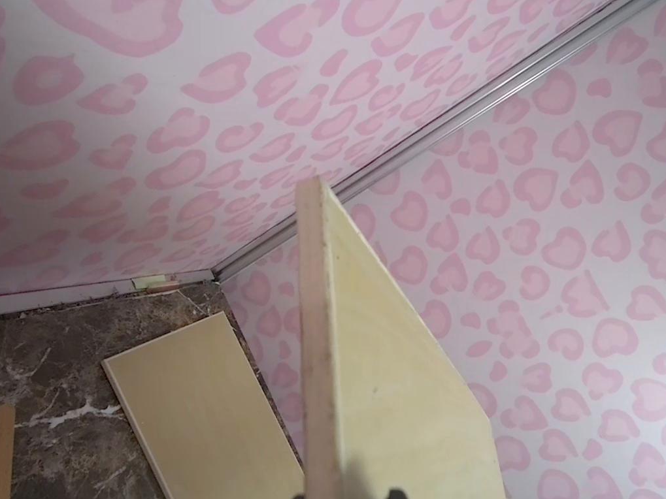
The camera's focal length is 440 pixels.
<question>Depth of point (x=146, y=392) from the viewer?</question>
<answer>It's 611mm away.</answer>
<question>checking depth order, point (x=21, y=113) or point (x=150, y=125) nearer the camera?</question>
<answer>The nearer one is point (x=21, y=113).</answer>
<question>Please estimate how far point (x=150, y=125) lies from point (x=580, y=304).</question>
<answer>About 731mm.</answer>
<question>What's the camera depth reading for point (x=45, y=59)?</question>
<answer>Point (x=45, y=59) sits about 286mm away.</answer>
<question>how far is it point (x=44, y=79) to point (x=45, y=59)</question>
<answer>approx 19mm</answer>
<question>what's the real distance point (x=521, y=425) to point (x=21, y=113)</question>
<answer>I'd say 850mm.</answer>
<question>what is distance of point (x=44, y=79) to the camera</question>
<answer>Somewhere near 300mm.</answer>
